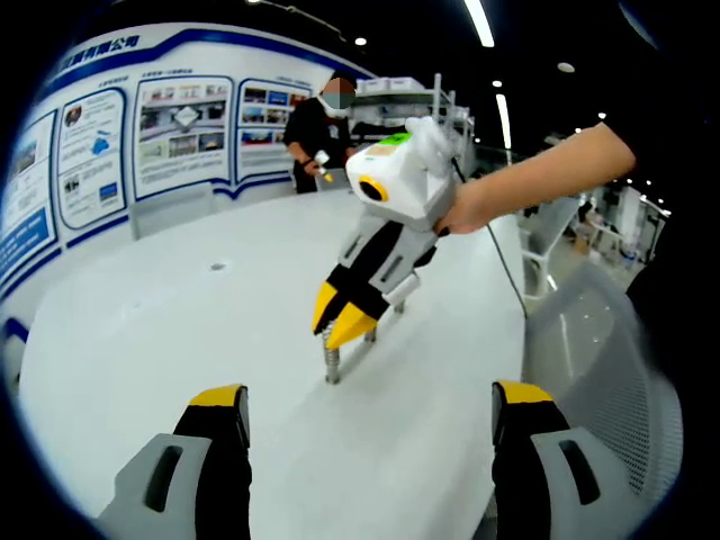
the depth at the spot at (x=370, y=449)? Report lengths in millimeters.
Approx. 179 millimetres

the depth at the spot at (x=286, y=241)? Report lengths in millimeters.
Approx. 623 millimetres

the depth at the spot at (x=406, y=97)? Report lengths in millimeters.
Approx. 2063 millimetres

